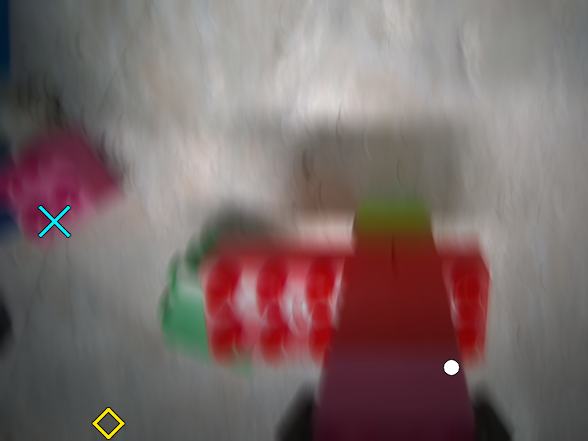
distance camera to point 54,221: 19.8cm
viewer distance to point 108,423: 25.8cm
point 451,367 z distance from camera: 8.9cm
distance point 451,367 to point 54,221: 17.3cm
